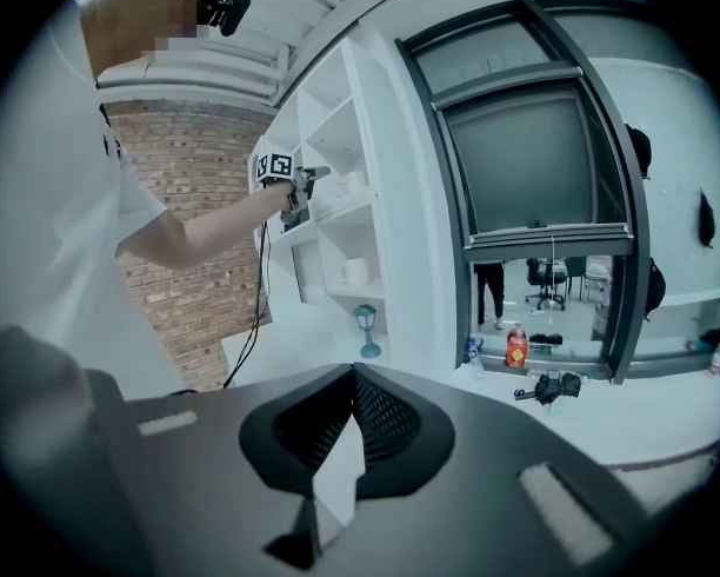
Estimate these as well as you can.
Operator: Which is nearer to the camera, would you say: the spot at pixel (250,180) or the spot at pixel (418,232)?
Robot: the spot at pixel (418,232)
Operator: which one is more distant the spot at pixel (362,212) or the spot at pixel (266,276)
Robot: the spot at pixel (266,276)
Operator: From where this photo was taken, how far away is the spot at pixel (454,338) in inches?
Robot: 34.1 inches
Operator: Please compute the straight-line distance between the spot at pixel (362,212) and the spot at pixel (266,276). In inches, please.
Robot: 35.2 inches
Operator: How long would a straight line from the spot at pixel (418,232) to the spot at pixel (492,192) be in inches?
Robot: 25.2 inches
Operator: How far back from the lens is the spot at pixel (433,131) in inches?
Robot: 27.0 inches
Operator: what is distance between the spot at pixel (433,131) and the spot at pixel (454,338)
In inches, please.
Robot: 42.7 inches
